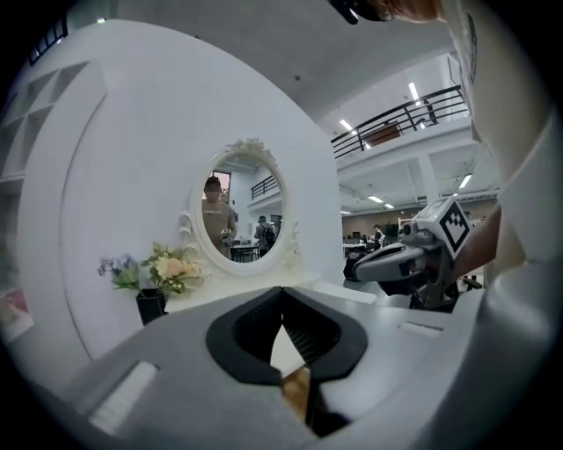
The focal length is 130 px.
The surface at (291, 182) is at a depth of 87 cm.
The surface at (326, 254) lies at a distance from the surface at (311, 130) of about 117 cm.
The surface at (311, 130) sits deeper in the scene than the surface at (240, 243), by 47 cm.
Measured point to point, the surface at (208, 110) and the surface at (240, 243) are 79 cm apart.
